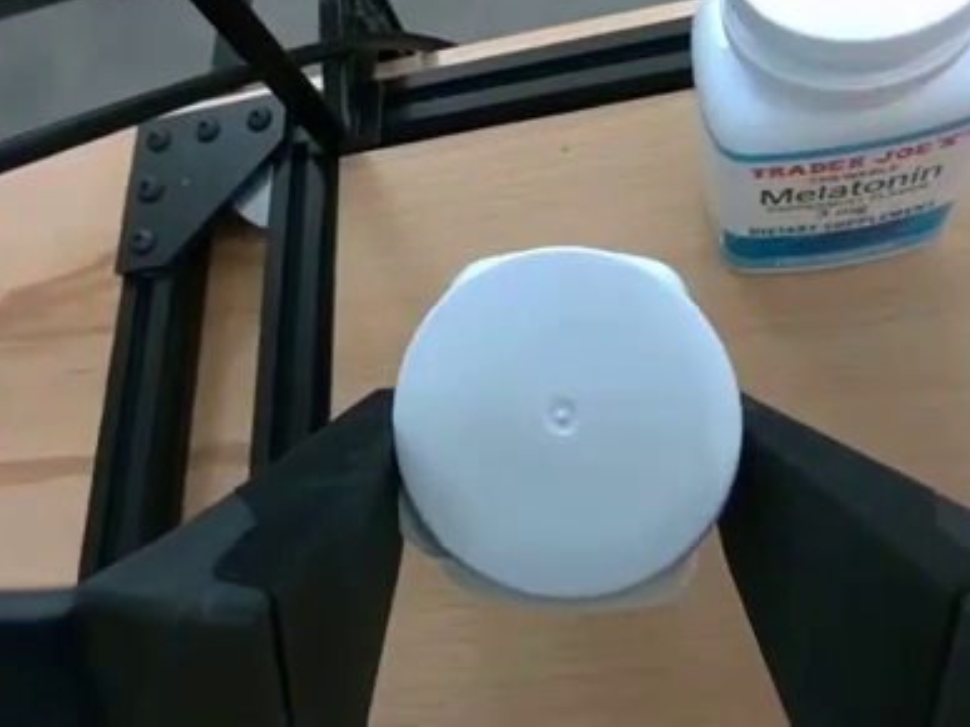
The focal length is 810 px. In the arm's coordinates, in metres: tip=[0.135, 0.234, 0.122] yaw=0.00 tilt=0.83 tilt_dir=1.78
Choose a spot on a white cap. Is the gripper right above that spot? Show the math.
White cap: at (570, 414)
Where the gripper would land: (561, 424)
Error right in the image ≈ 0.003 m
Error up in the image ≈ -0.005 m
Image right, in the arm's axes = (cos(yaw), sin(yaw)) = (cos(0.00), sin(0.00)) = (1.000, 0.000)
Image up, in the arm's axes = (-sin(yaw), cos(yaw)) = (0.000, 1.000)
Move = error right * image right + error up * image up = 0.003 * (1.000, 0.000) + (-0.005) * (0.000, 1.000) = (0.003, -0.005) m
Target = tip + move = (0.135, 0.234) + (0.003, -0.005) = (0.138, 0.229) m
Distance to move = sqrt(0.003^2 + (-0.005)^2) = 0.006 m
Lined up (within 0.02 m)? 0.006 < 0.02, so yes
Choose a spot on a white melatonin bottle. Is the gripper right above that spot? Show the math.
White melatonin bottle: at (850, 63)
Where the gripper would land: (561, 424)
Error right in the image ≈ 0.045 m
Error up in the image ≈ 0.051 m
Image right, in the arm's axes = (cos(yaw), sin(yaw)) = (cos(0.00), sin(0.00)) = (1.000, 0.000)
Image up, in the arm's axes = (-sin(yaw), cos(yaw)) = (0.000, 1.000)
Move = error right * image right + error up * image up = 0.045 * (1.000, 0.000) + 0.051 * (0.000, 1.000) = (0.045, 0.051) m
Target = tip + move = (0.135, 0.234) + (0.045, 0.051) = (0.180, 0.285) m
Distance to move = sqrt(0.045^2 + 0.051^2) = 0.068 m
Lined up (within 0.02 m)? 0.068 >= 0.02, so no
